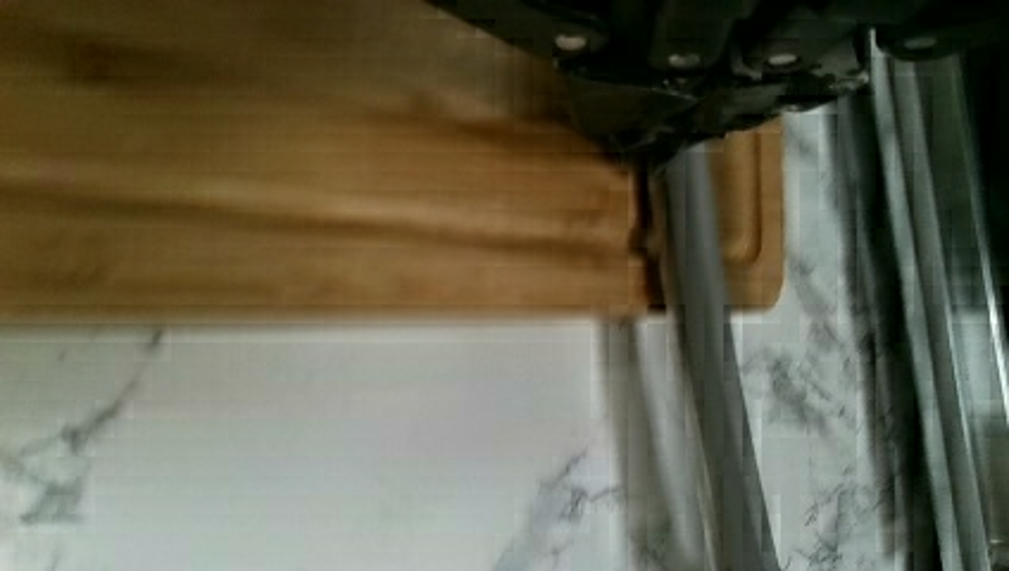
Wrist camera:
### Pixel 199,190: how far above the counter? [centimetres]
1.7

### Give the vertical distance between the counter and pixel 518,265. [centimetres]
1.8

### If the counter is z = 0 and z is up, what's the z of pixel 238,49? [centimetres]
1.7

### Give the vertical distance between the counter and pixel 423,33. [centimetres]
1.7

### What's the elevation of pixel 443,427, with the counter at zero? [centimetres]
0.0

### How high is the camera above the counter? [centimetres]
13.6

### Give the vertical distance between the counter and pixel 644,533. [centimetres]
0.0

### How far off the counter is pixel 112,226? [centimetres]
1.7

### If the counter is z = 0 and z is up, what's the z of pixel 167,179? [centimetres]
1.7

